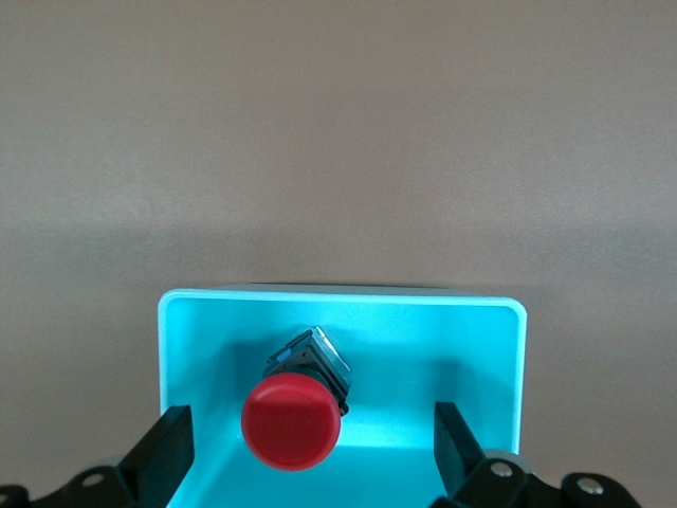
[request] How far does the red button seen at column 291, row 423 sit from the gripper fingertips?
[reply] Roughly 1.3 cm.
